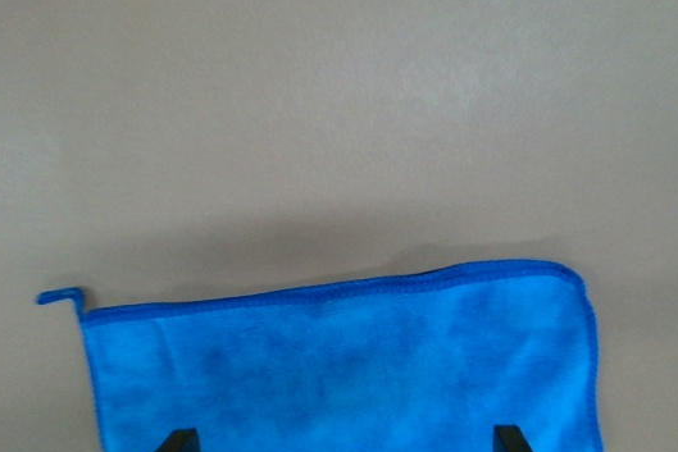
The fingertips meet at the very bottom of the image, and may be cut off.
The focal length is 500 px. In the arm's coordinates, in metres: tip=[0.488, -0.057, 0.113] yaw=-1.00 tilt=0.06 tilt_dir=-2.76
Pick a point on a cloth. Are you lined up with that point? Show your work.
Cloth: pixel (349, 400)
Spot straight below the gripper: (359, 335)
Offset right in the picture ≈ -0.006 m
Offset up in the picture ≈ -0.038 m
Picture right, in the arm's axes = (cos(yaw), sin(yaw)) = (cos(-1.00), sin(-1.00)) = (0.540, -0.841)
Picture up, in the arm's axes = (-sin(yaw), cos(yaw)) = (0.841, 0.540)
Move = offset right × picture right + offset up × picture up = -0.006 × (0.540, -0.841) + (-0.038) × (0.841, 0.540) = (-0.035, -0.015) m
Goal = tip + move = (0.488, -0.057) + (-0.035, -0.015) = (0.453, -0.072) m
Distance to move = √((-0.035)² + (-0.015)²) = 0.038 m
Lined up (within 0.02 m)? 0.038 ≥ 0.02, so no
